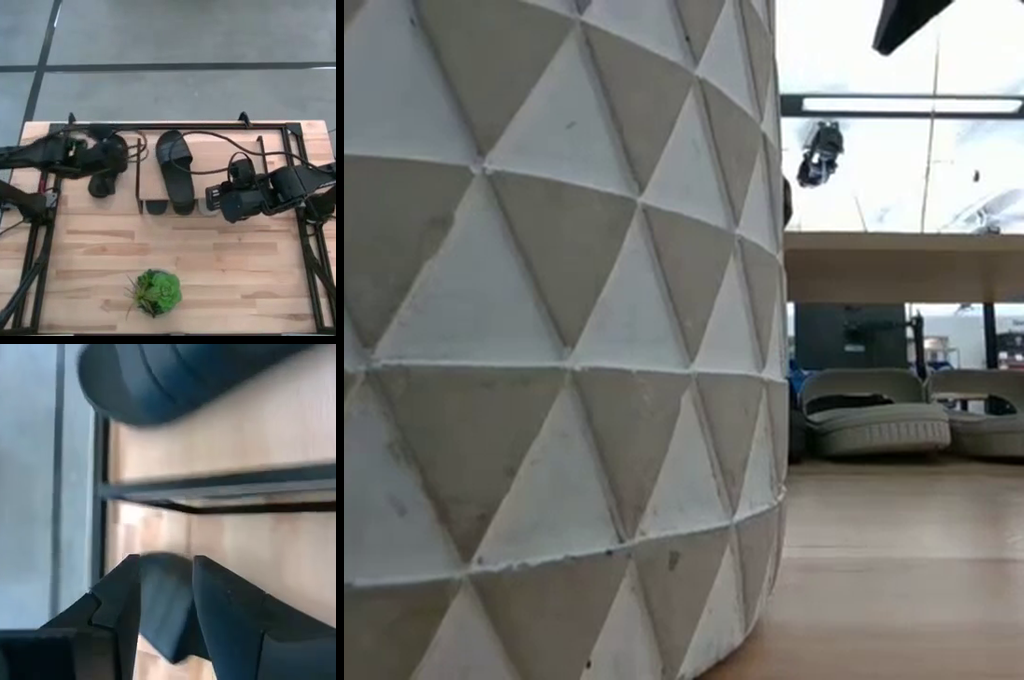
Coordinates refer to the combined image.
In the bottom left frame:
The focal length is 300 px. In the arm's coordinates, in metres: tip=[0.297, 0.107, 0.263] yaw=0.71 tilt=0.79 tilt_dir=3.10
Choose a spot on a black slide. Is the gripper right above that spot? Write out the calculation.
Black slide: at (164, 601)
Spot straight below the gripper: (298, 563)
Gap right in the image: about -0.137 m
Gap up in the image: about -0.043 m
Image right, in the arm's axes = (cos(yaw), sin(yaw)) = (cos(0.71), sin(0.71)) = (0.758, 0.652)
Image up, in the arm's axes = (-sin(yaw), cos(yaw)) = (-0.652, 0.758)
Move = gap right * image right + gap up * image up = -0.137 * (0.758, 0.652) + (-0.043) * (-0.652, 0.758) = (-0.076, -0.122) m
New position = tip + move = (0.297, 0.107) + (-0.076, -0.122) = (0.221, -0.015) m
Length of the move = sqrt((-0.076)^2 + (-0.122)^2) = 0.144 m
Lined up (within 0.02 m)? 0.144 >= 0.02, so no
